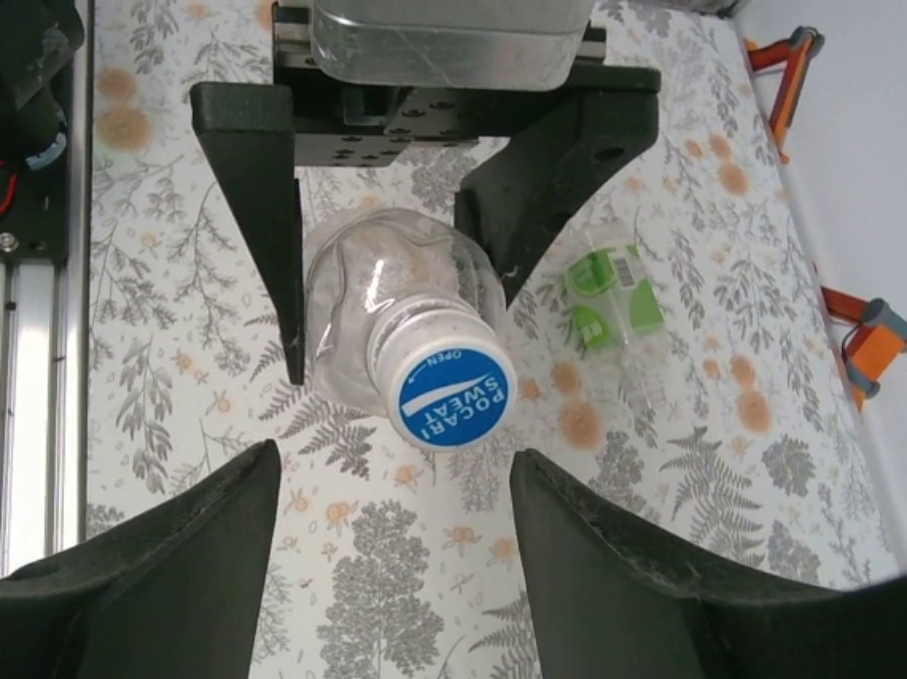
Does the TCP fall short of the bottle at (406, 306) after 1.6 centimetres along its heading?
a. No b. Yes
b
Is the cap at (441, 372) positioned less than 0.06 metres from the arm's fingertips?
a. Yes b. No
a
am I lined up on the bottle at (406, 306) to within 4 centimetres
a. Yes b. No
a
